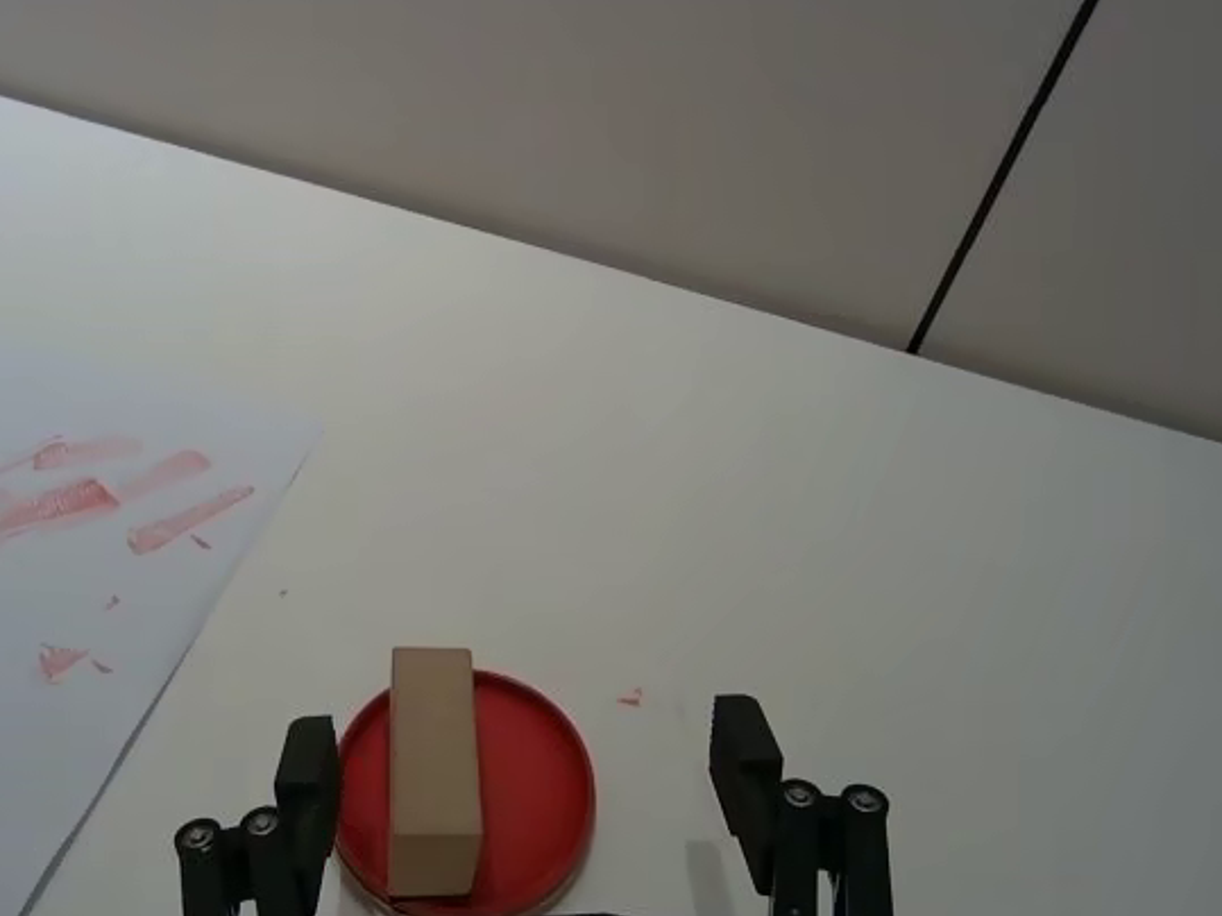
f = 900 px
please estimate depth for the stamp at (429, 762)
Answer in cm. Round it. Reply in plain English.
The distance from the camera to the stamp at (429, 762) is 20 cm.
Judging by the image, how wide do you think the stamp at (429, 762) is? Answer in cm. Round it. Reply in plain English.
From the image, the width of the stamp at (429, 762) is estimated at 2 cm.
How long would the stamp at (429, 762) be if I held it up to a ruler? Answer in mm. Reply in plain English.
Tip to tip, the stamp at (429, 762) measures about 56 mm.
